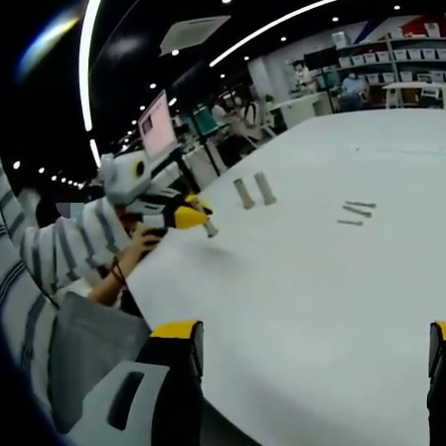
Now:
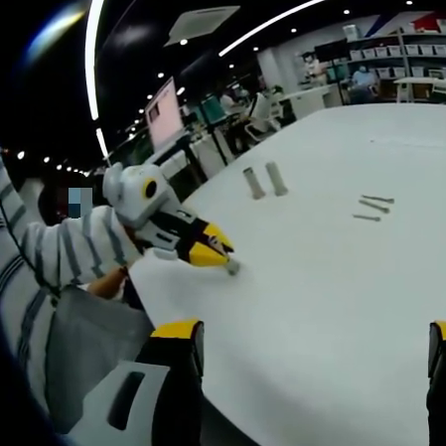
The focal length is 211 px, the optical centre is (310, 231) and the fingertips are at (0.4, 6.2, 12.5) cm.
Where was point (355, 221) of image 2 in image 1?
[342, 227]
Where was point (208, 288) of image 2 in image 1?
[204, 292]
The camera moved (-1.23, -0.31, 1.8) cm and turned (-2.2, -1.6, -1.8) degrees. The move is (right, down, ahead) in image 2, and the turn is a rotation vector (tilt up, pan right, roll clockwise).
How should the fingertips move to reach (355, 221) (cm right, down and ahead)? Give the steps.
Same point in image 1: (342, 227)
Lens distortion: small
Without the rotation = (342, 227) rotated by (2.2, 1.6, 1.8) degrees = (348, 220)
Shift in x = 348 - 355 = -7 px, too small to triangulate
Depth by eye ≈ 28.3 cm
Right of the camera = (x - centre x) * depth / focal length = (355 - 310) * 28.3 / 211 = 6.0 cm
Down from the camera = (y - centre y) * depth / focal length = (221 - 231) * 28.3 / 211 = -1.3 cm
From the fingertips = (right, down, depth) - fingertips = (6.0, -1.3, 28.3) - (0.4, 6.2, 12.5) = (5.6, -7.5, 15.8) cm
Between the fingers? no
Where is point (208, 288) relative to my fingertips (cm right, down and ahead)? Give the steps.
Same point in image 1: (204, 292)
Lens distortion: too large to triangulate
Depth by eye ≈ 26.4 cm
Right of the camera ≈ -14.4 cm
Down from the camera ≈ 7.9 cm
From the fingertips = (right, down, depth) - fingertips = (-14.4, 7.9, 26.4) - (0.4, 6.2, 12.5) = (-14.8, 1.7, 13.9) cm
Between the fingers? no
